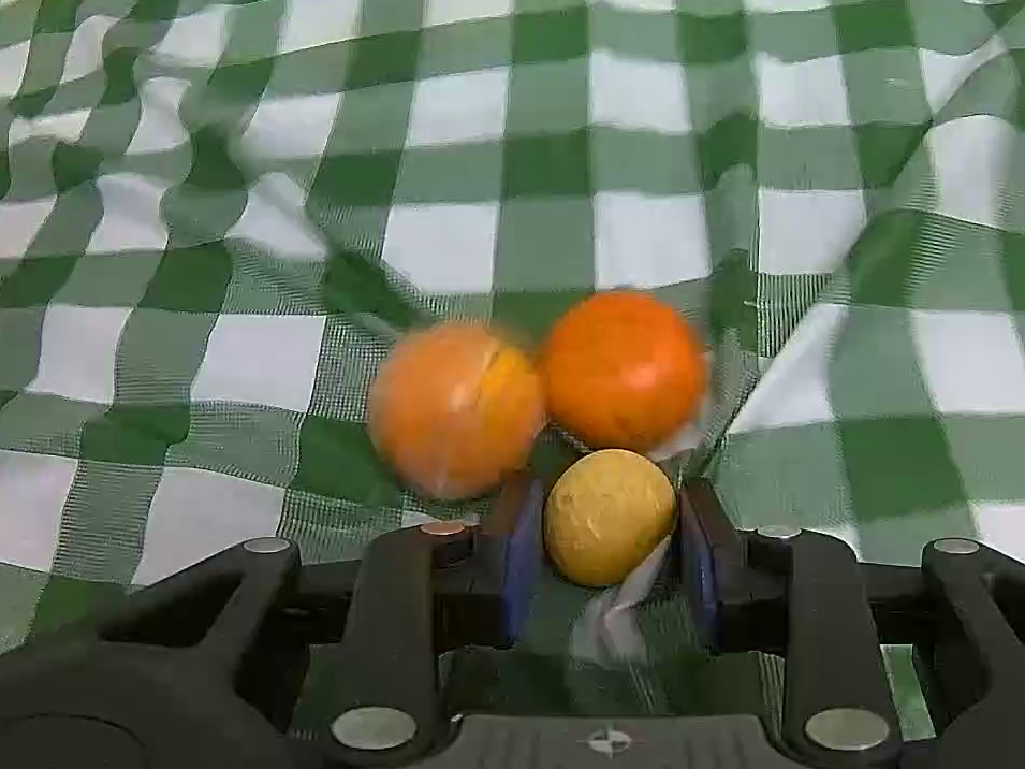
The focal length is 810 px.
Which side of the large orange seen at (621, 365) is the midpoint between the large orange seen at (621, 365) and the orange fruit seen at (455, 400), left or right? left
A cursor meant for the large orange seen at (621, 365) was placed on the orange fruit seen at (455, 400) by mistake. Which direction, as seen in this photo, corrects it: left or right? right
